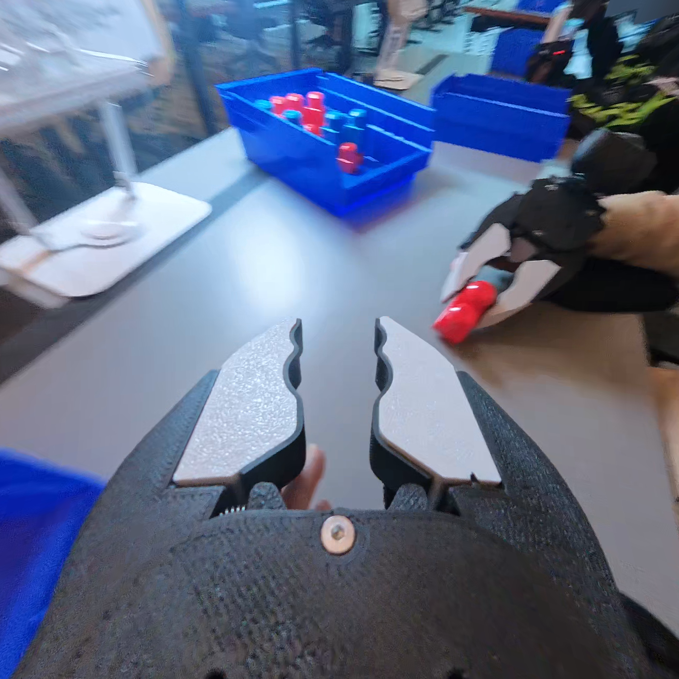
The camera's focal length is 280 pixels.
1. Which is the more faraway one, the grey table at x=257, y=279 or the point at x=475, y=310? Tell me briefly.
I'd go with the grey table at x=257, y=279.
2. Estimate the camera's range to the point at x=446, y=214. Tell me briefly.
Roughly 18.1 in from the viewpoint.
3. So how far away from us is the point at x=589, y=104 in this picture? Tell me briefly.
Its depth is about 29.1 in.
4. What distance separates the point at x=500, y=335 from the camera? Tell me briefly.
It's roughly 12.6 in from the lens.
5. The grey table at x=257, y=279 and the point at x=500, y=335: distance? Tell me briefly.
Close to 11.6 in.
